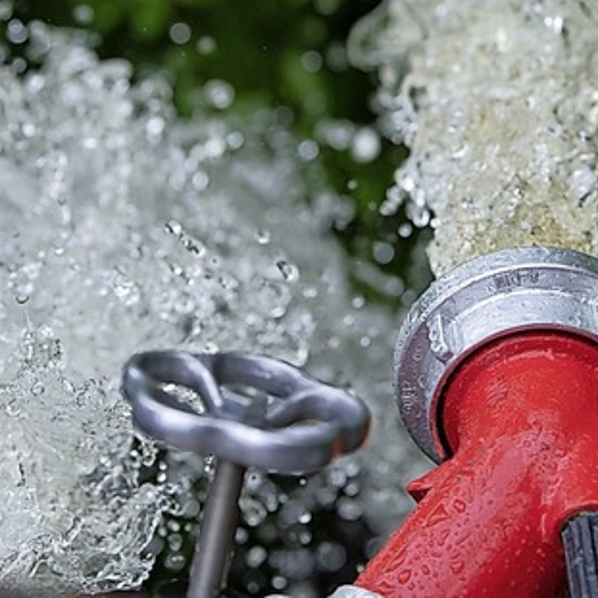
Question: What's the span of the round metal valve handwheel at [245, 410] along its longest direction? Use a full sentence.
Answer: The maximum extent of the round metal valve handwheel at [245, 410] is roughly 11.3 centimetres.

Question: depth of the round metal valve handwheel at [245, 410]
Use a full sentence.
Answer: The round metal valve handwheel at [245, 410] has a depth from the camera of 115.8 centimetres.

